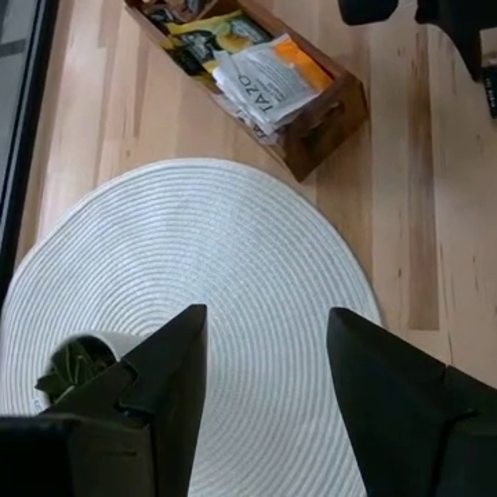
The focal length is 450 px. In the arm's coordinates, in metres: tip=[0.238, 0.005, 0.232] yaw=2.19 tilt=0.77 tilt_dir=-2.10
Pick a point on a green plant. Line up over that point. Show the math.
Green plant: pixel (83, 358)
Going straight down, the gripper lands at: (372, 380)
Error right in the picture ≈ -0.183 m
Error up in the picture ≈ 0.015 m
Picture right, in the arm's axes = (cos(yaw), sin(yaw)) = (cos(2.19), sin(2.19)) = (-0.580, 0.814)
Picture up, in the arm's axes = (-sin(yaw), cos(yaw)) = (-0.814, -0.580)
Move = error right × picture right + error up × picture up = -0.183 × (-0.580, 0.814) + 0.015 × (-0.814, -0.580) = (0.094, -0.158) m
New position = tip + move = (0.238, 0.005) + (0.094, -0.158) = (0.332, -0.153) m
Distance to move = √(0.094² + (-0.158)²) = 0.184 m
Lined up already (within 0.02 m)? 0.184 ≥ 0.02, so no
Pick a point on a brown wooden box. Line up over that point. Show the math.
Brown wooden box: pixel (332, 118)
Going straight down, the gripper lands at: (372, 380)
Error right in the picture ≈ -0.005 m
Error up in the picture ≈ 0.186 m
Picture right, in the arm's axes = (cos(yaw), sin(yaw)) = (cos(2.19), sin(2.19)) = (-0.580, 0.814)
Picture up, in the arm's axes = (-sin(yaw), cos(yaw)) = (-0.814, -0.580)
Move = error right × picture right + error up × picture up = -0.005 × (-0.580, 0.814) + 0.186 × (-0.814, -0.580) = (-0.149, -0.112) m
New position = tip + move = (0.238, 0.005) + (-0.149, -0.112) = (0.089, -0.107) m
Distance to move = √((-0.149)² + (-0.112)²) = 0.186 m
Lined up already (within 0.02 m)? 0.186 ≥ 0.02, so no
